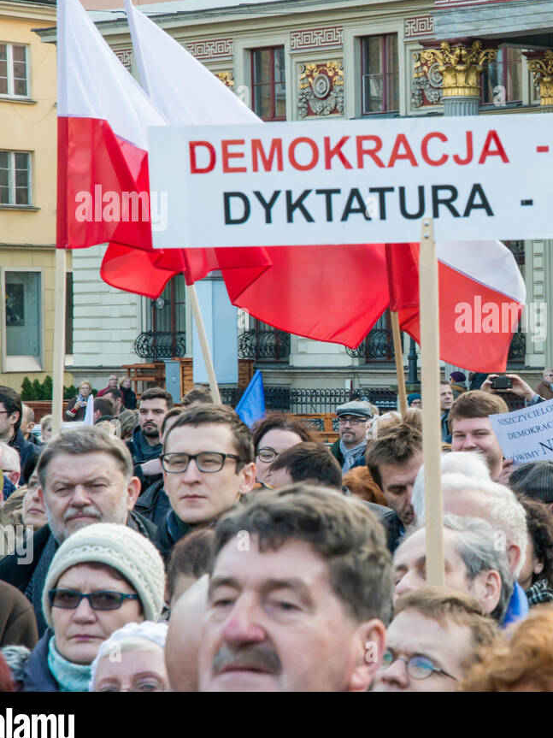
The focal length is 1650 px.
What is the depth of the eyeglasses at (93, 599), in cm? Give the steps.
Edges: (48, 597), (138, 600)
Actual size ≈ 26.1 cm
Size in pixels = √((138 − 48)² + (600 − 597)²) = 90 px
Distance from the camera = focal length × actual size ÷ size in pixels = 1650 × 26.1 ÷ 90 = 478.5 cm
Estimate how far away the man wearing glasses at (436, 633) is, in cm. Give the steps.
Edges: (385, 636), (500, 636)
Actual size ≈ 27.4 cm
Size in pixels = 500 − 385 = 115 px
Distance from the camera = focal length × actual size ÷ size in pixels = 1650 × 27.4 ÷ 115 = 393.1 cm
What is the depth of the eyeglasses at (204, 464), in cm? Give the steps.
Edges: (161, 461), (239, 461)
Actual size ≈ 30.8 cm
Size in pixels = 239 − 161 = 78 px
Distance from the camera = focal length × actual size ÷ size in pixels = 1650 × 30.8 ÷ 78 = 651.5 cm
